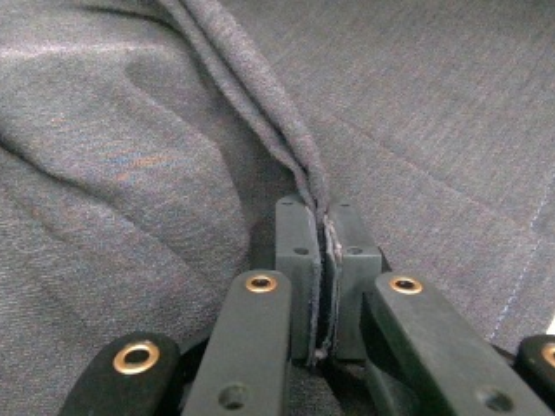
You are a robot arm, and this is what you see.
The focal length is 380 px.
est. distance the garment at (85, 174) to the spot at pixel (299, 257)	0.062 meters
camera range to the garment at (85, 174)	0.100 meters
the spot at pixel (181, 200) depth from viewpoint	0.102 meters
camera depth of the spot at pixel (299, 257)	0.081 meters
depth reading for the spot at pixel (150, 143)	0.112 meters
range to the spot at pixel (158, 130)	0.116 meters
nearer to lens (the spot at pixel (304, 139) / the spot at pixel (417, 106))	the spot at pixel (304, 139)
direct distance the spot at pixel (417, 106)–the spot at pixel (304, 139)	0.060 meters
